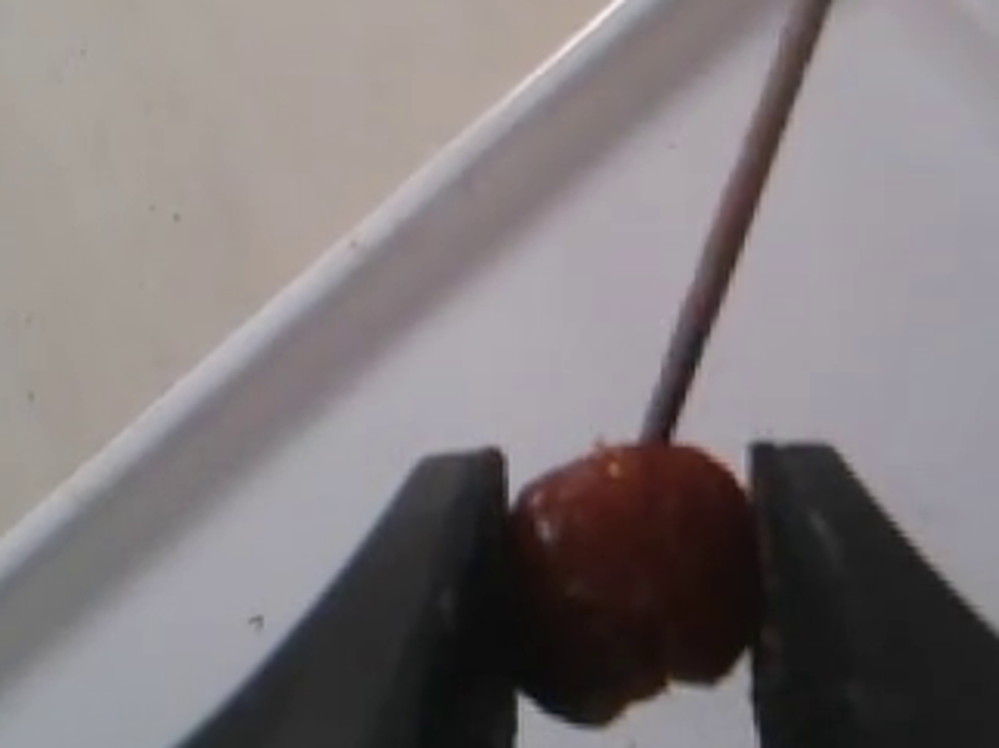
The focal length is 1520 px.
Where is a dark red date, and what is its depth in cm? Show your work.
Location: (634, 535)
Edges: (627, 450), (643, 697)
Size in pixels = sqrt((643 - 627)^2 + (697 - 450)^2) = 248 px
Real size: about 1.8 cm
Distance from the camera = focal length * real size / size in pixels = 1520 * 1.8 / 248 = 11.0 cm
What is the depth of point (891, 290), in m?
0.26
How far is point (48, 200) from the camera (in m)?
0.30
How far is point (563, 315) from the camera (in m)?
0.27
